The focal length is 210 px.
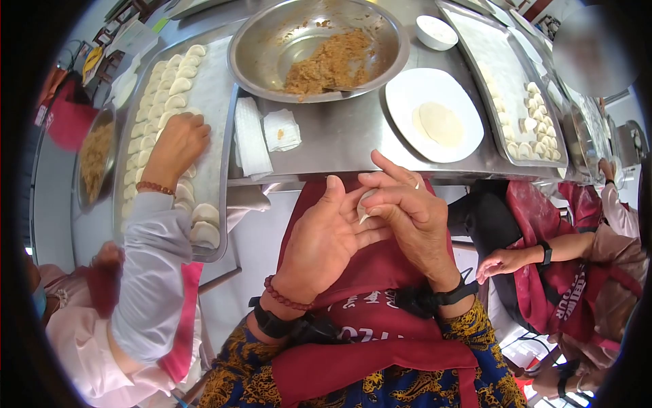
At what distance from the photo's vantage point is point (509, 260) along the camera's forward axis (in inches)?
14.03

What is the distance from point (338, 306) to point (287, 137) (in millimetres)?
262

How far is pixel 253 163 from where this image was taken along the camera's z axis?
0.937ft

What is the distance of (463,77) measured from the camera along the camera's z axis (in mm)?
331

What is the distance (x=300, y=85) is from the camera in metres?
0.29

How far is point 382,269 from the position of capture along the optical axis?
31.8cm

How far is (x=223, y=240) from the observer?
0.27 metres

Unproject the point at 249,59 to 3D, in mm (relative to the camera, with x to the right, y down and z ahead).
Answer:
(-157, -262, 282)

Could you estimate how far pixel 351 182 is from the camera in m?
0.26

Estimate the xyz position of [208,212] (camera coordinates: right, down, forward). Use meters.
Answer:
(-0.194, 0.010, 0.273)

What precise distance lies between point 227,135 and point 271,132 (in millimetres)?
69

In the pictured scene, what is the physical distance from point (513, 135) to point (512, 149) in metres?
0.05

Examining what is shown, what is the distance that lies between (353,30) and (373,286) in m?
0.47

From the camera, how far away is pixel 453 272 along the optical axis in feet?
0.74

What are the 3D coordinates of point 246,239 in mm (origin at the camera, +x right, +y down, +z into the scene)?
(-405, 151, 864)

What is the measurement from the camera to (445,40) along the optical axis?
29.2cm

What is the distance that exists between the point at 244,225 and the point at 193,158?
0.69 meters
